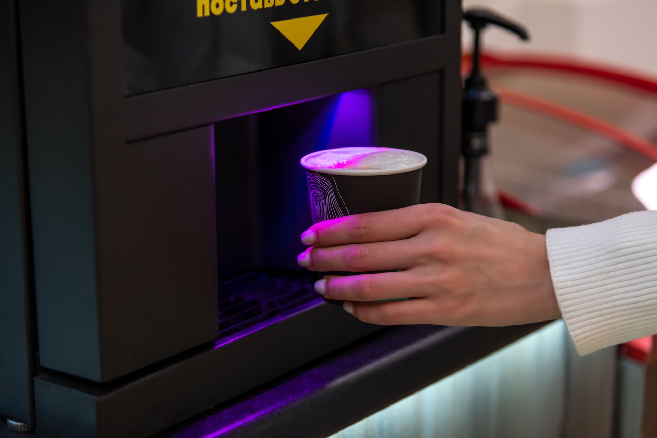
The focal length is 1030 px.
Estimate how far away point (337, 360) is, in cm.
75.3
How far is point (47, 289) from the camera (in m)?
0.62
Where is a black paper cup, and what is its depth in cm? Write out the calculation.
Position in the image: (361, 188)
Edges: (310, 197), (420, 178)
Size in pixels = √((420 − 310)² + (197 − 178)²) = 112 px
Real size ≈ 7.2 cm
Distance from the camera = focal length × real size / size in pixels = 1030 × 7.2 / 112 = 66.2 cm
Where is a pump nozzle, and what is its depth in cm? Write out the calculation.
Position in the image: (481, 117)
Edges: (477, 212), (487, 9)
Size in pixels = √((487 − 477)² + (212 − 9)²) = 203 px
Real size ≈ 18.7 cm
Distance from the camera = focal length × real size / size in pixels = 1030 × 18.7 / 203 = 94.9 cm
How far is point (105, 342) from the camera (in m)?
0.61
